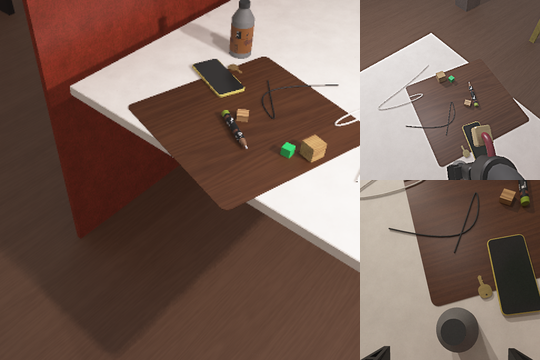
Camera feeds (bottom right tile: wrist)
the bottle located at (457, 329) depth (from camera): 20.8 cm
the spot at (365, 220) distance from viewpoint: 45.1 cm
the block located at (507, 196) camera distance: 38.9 cm
depth excess of the spot at (458, 183) over the phone located at (514, 275): 8.5 cm
